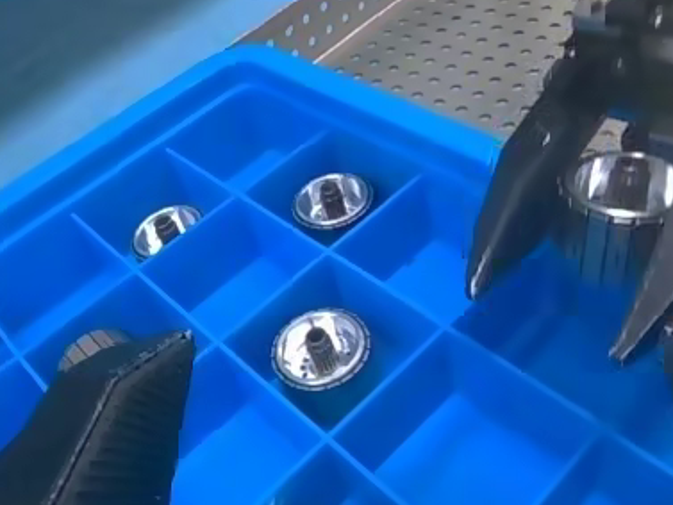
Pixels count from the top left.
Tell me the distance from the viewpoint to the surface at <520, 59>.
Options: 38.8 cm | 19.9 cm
38.8 cm

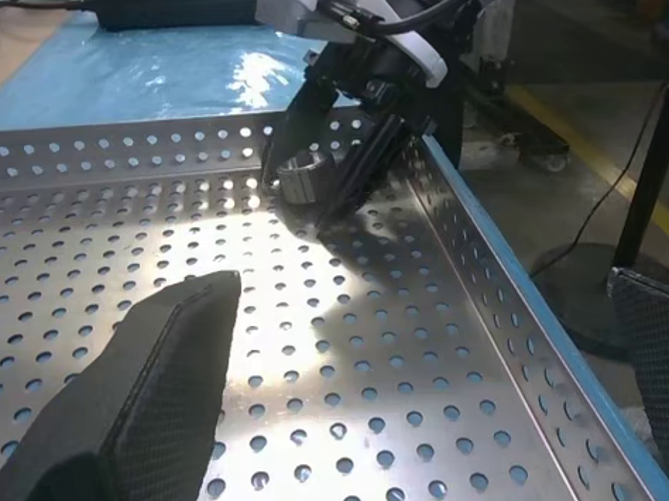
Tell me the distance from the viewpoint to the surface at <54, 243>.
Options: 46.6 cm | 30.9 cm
30.9 cm

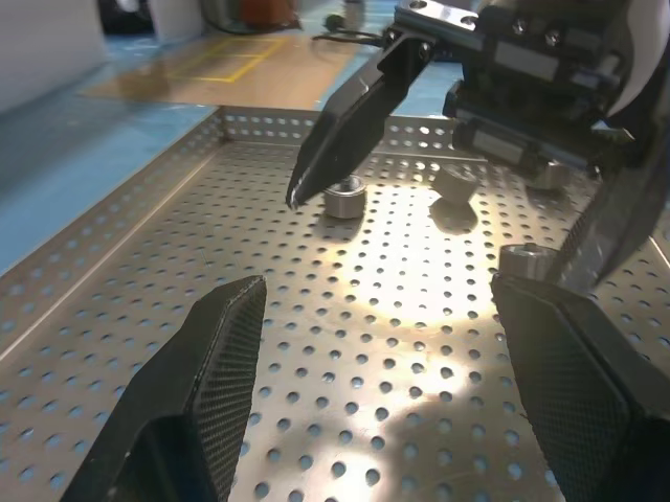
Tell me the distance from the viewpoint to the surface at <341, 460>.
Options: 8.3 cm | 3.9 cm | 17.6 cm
17.6 cm

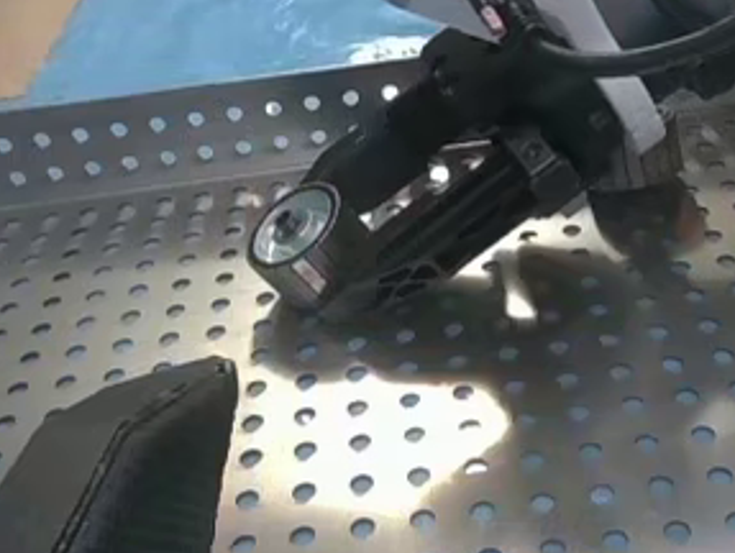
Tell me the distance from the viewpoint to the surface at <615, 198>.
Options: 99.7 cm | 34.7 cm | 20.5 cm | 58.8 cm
34.7 cm

